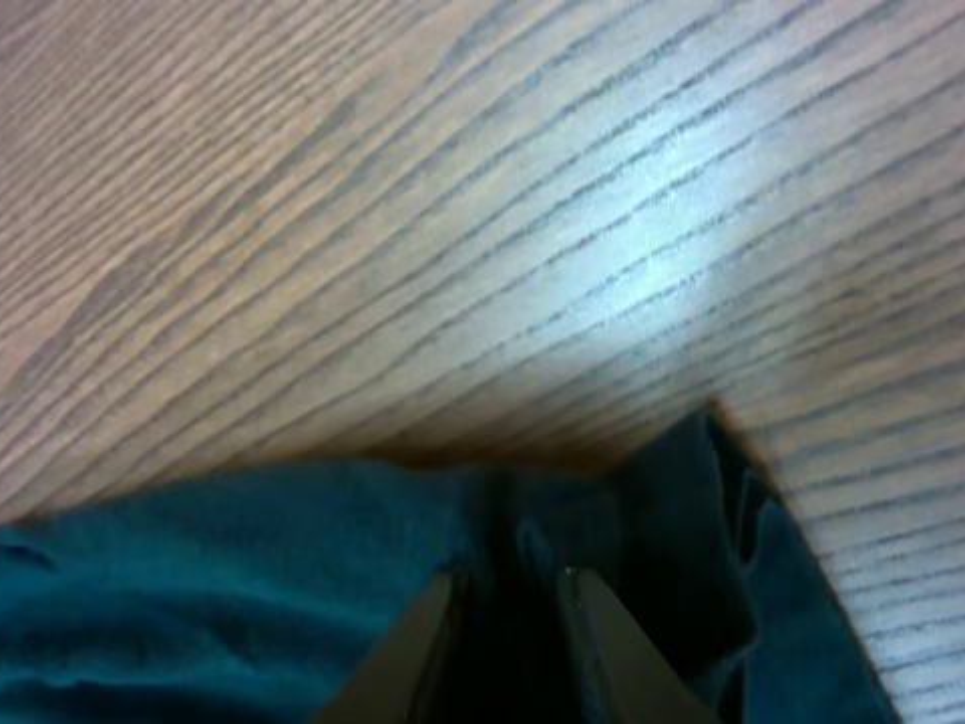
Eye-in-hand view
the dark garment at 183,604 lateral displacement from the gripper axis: 11.6 centimetres to the left
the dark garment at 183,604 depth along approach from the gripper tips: 9.9 centimetres
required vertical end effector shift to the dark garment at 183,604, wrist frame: 10.3 centimetres down
